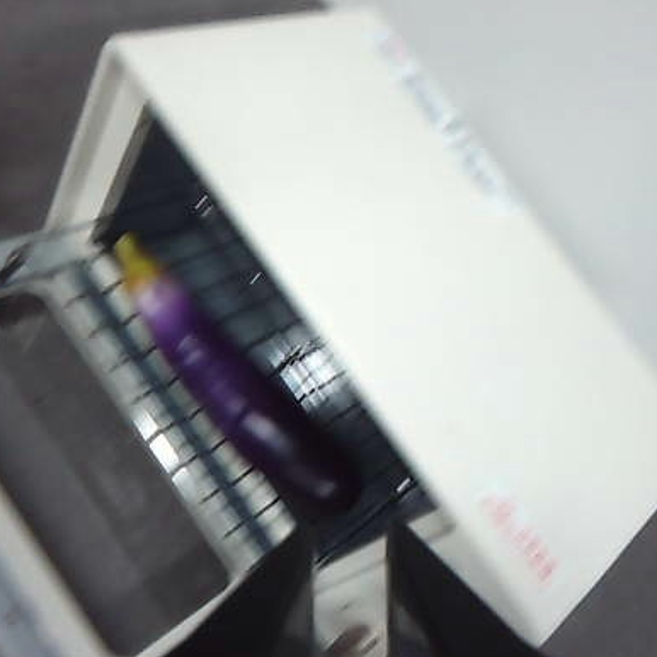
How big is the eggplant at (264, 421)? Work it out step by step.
True size ≈ 19.6 cm
Endpoints: (119, 262), (345, 510)
Size in pixels = √((345 − 119)² + (510 − 262)²) = 336 px
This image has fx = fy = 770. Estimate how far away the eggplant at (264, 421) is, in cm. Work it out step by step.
Depth = focal length × true size / size in pixels = 770 × 19.6 / 336 = 44.9 cm
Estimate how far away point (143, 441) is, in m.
0.508
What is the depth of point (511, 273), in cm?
45.4
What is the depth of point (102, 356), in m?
0.513
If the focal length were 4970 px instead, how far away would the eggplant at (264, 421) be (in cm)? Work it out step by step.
Depth = focal length × true size / size in pixels = 4970 × 19.6 / 336 = 289.9 cm
